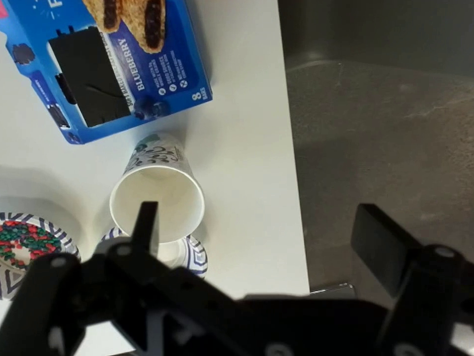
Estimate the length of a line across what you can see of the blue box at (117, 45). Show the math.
Physical span ≈ 16.5 cm
Opposite edges: (24, 75), (190, 22)
Span in pixels = √((190 - 24)² + (75 - 22)²) = 174 px
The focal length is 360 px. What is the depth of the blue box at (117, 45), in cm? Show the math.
Depth = focal length · physical span / span in pixels = 360 · 16.5 / 174 = 34.1 cm
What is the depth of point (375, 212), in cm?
14.6
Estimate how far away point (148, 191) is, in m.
0.444
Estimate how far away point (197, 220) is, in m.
0.346
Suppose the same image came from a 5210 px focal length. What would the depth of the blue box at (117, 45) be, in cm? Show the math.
Depth = focal length · physical span / span in pixels = 5210 · 16.5 / 174 = 494.1 cm
